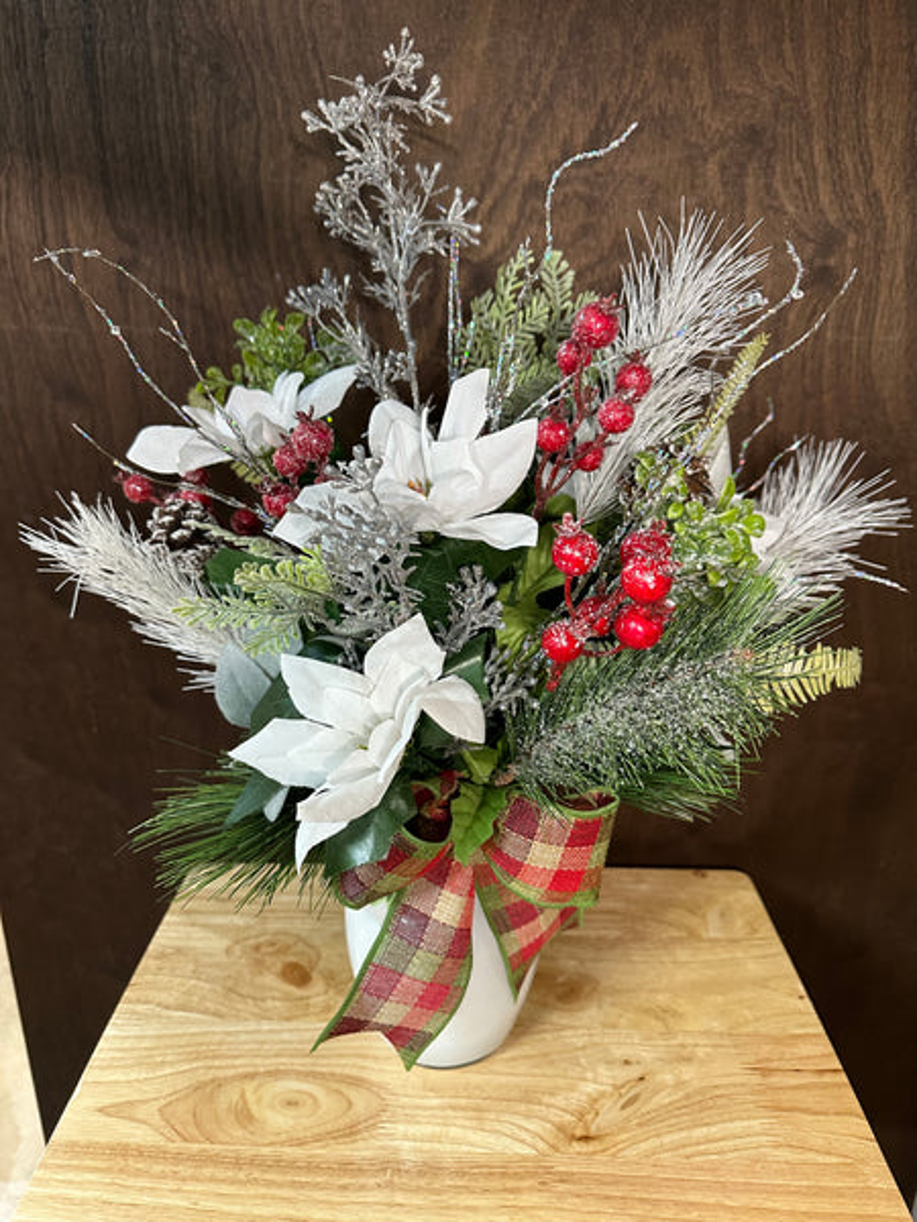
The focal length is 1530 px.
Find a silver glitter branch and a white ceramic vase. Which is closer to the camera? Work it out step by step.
Silver glitter branch: pixel (390, 190), depth ≈ 85.4 cm
White ceramic vase: pixel (479, 992), depth ≈ 94.0 cm
Compare the depths: 85.4 < 94.0
Closer to the camera: silver glitter branch
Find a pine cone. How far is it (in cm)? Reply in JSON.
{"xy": [182, 530], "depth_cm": 93.3}
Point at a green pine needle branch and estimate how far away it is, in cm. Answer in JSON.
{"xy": [667, 709], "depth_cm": 82.5}
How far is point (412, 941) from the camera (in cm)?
89.5
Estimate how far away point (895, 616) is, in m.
1.12
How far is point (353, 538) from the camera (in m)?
0.81
